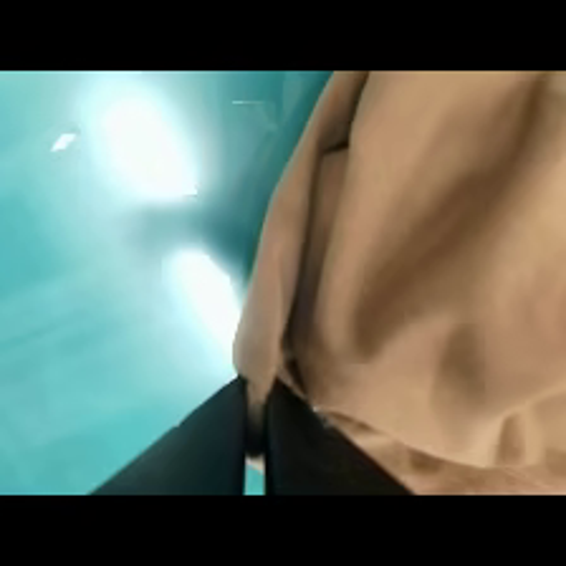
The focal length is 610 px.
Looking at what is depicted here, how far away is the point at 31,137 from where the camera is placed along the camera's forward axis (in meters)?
0.214

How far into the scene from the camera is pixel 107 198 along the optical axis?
222 millimetres

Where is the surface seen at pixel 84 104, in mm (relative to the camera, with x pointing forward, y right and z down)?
(210, -62, -65)

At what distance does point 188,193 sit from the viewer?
0.221 metres

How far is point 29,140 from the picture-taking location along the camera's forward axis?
214 millimetres

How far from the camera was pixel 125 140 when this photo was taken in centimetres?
21.5

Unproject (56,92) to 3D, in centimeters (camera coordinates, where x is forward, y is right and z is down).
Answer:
(20.8, -7.1, -6.9)

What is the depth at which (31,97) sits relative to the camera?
0.208 m

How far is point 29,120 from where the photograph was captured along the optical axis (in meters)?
0.211

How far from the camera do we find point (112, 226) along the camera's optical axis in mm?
227

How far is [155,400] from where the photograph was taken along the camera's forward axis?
0.844 ft
